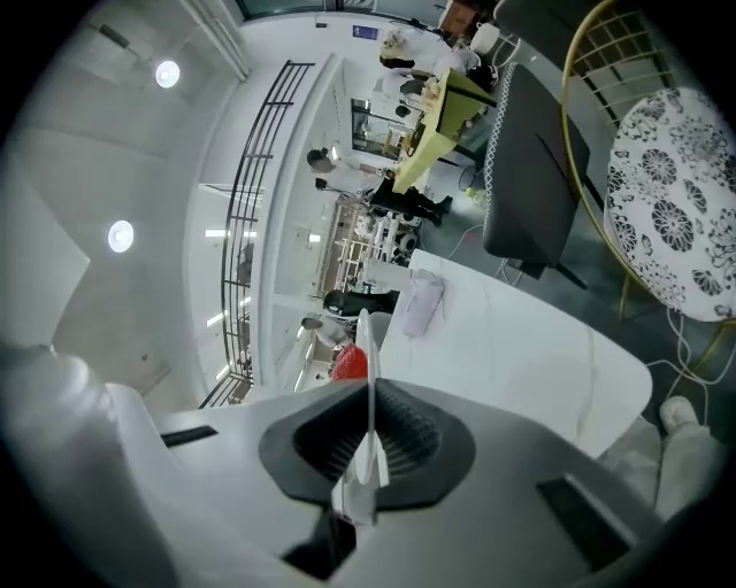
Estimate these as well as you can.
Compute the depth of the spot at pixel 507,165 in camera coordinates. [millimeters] around 198mm
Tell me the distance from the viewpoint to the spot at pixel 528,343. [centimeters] around 17.5cm
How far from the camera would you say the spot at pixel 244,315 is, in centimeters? around 357.6cm
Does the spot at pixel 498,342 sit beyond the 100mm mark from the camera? yes
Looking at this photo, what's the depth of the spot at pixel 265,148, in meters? around 2.557m
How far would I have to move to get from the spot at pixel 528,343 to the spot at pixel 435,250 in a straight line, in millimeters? around 2216mm
